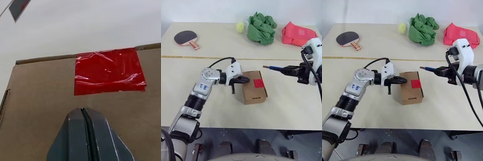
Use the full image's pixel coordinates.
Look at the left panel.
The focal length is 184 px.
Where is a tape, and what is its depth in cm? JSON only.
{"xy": [108, 77], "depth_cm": 11.9}
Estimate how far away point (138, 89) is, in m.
0.108
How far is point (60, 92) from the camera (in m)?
0.118
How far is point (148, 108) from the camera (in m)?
0.098
